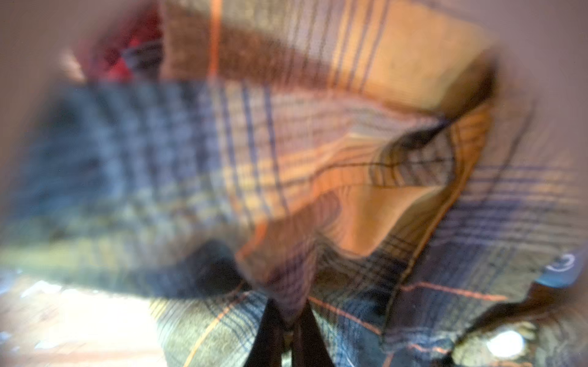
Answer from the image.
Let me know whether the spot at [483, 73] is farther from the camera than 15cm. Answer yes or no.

No.

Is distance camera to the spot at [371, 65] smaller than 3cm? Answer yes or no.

No.

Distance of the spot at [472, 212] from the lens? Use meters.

Roughly 0.072m.

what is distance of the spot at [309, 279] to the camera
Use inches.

Roughly 3.3in.

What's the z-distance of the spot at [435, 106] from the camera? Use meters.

Roughly 0.072m.

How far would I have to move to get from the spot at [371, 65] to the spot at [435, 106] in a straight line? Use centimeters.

Roughly 2.8cm.

